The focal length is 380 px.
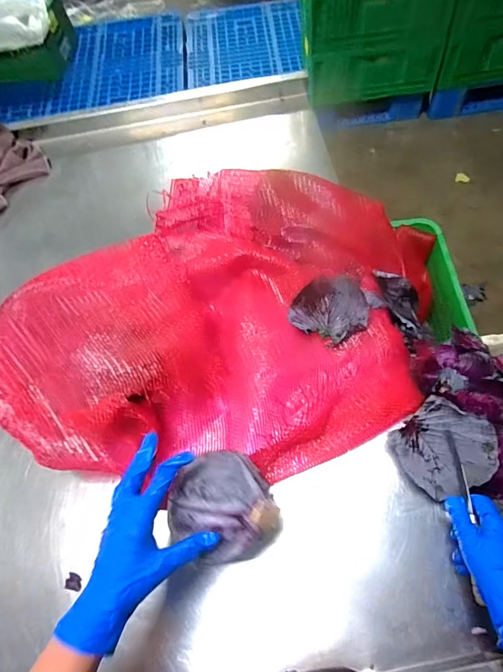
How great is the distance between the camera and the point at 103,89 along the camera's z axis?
2.187 metres

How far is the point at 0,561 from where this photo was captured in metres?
0.512

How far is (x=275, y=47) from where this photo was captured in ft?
7.141

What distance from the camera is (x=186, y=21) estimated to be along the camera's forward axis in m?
2.387

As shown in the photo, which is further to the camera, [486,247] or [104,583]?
[486,247]

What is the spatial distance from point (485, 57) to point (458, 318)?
4.405ft

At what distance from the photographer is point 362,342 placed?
0.566m

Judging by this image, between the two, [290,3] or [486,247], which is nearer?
[486,247]

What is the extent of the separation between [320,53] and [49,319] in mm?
1748

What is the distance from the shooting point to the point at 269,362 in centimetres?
53.8

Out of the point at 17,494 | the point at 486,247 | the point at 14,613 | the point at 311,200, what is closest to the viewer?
the point at 14,613

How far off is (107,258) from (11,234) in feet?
1.061

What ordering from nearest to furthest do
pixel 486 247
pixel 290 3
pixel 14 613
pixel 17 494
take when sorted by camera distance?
pixel 14 613 < pixel 17 494 < pixel 486 247 < pixel 290 3

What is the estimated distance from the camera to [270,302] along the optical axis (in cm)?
60.5

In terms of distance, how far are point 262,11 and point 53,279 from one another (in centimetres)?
241.1

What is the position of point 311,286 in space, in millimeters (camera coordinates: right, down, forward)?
(101, -72, 599)

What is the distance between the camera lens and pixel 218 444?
1.797 feet

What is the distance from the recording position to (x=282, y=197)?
2.209 feet

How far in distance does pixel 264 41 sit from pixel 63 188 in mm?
1904

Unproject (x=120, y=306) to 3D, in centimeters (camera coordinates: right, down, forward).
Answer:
(-18.0, -3.6, 57.5)

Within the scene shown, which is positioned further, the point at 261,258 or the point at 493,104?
the point at 493,104

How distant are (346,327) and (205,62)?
2.176 metres

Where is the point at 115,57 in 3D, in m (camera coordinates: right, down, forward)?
(-0.707, -1.493, 2.339)
